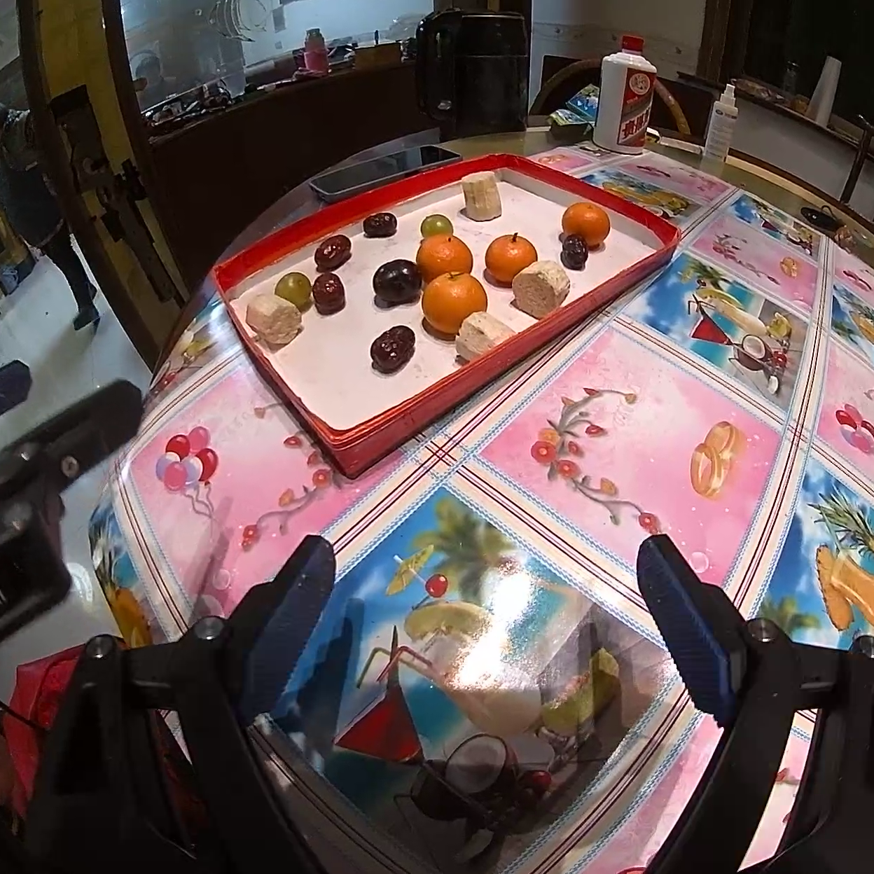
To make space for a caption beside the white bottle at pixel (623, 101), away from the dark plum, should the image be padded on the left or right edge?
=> Right
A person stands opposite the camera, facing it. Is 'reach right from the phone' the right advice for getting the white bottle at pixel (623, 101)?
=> No
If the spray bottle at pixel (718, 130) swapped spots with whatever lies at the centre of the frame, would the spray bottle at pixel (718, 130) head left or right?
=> Left
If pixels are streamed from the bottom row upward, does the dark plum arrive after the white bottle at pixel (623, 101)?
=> No
